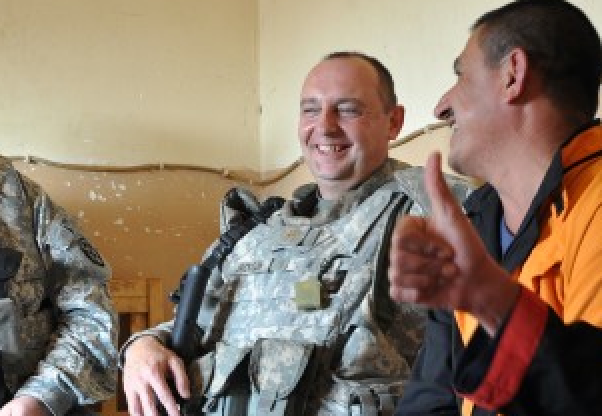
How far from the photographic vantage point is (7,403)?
3.43m

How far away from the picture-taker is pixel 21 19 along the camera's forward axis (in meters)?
4.83

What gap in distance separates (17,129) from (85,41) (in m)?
0.41

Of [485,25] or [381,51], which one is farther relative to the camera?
[381,51]

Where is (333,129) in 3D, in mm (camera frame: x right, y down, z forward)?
(73, -178, 3058)

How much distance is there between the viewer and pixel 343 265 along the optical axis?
2894 millimetres

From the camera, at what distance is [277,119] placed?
16.2 ft

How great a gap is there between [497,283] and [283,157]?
3.37m

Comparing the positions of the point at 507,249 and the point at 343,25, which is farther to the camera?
the point at 343,25

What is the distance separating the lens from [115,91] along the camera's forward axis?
4922 mm

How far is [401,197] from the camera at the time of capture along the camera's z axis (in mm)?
2891

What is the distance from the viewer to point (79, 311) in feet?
12.1

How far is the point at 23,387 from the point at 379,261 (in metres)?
1.14

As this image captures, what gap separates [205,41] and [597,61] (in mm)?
3064

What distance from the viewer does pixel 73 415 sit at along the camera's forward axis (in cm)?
354

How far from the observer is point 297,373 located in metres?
2.71

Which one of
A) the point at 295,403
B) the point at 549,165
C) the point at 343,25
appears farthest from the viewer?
the point at 343,25

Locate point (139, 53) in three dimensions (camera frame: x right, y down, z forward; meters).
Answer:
(-0.59, -0.57, 4.97)

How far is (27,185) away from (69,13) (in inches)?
46.7

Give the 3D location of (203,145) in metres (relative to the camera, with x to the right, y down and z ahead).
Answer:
(-0.36, -0.23, 5.00)

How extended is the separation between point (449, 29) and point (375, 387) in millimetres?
1336

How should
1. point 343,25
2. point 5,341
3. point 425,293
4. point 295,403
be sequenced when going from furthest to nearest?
1. point 343,25
2. point 5,341
3. point 295,403
4. point 425,293

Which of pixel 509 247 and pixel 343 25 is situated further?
pixel 343 25
